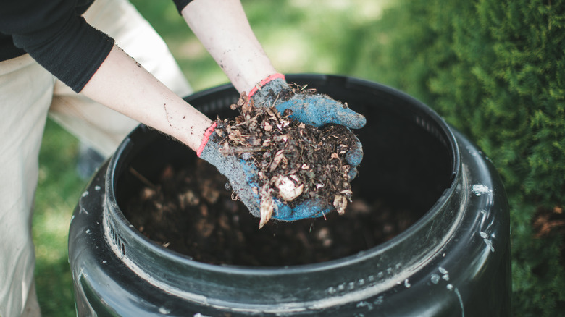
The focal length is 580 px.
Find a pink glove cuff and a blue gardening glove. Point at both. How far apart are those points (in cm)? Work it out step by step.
Pink glove cuff: at (265, 82), depth ≈ 101.4 cm
Blue gardening glove: at (247, 184), depth ≈ 89.2 cm
Offset in the image plane ≈ 17.5 cm
Depth offset = 101.4 - 89.2 = 12.2 cm
Distance = √(offset in the image plane² + depth offset²) = √(17.5² + 12.2²) = 21.3 cm
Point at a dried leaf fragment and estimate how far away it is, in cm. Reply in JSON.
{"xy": [266, 205], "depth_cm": 85.8}
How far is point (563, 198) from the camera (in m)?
1.128
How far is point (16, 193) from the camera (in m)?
1.051
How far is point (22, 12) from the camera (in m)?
0.808
